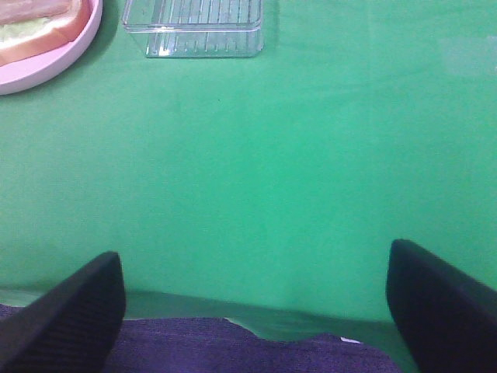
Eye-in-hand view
<question>From the tips of the fingers, how far forward along the approach axis is the bread slice at 25,39, in inches? A rough figure will do. Answer in JSON.</question>
<answer>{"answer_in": 13}</answer>
<question>Estimate the distance from the fingertips to the plate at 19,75. In inches, please. A rough figure will do. Answer in JSON.</question>
<answer>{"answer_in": 14}</answer>
<question>how to center the jaws on the bread slice at 25,39? left or right, up or down, how much
In inches, please. A rough figure will do. Answer in JSON. Count right and up as positive.</question>
<answer>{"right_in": -9, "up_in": 2}</answer>
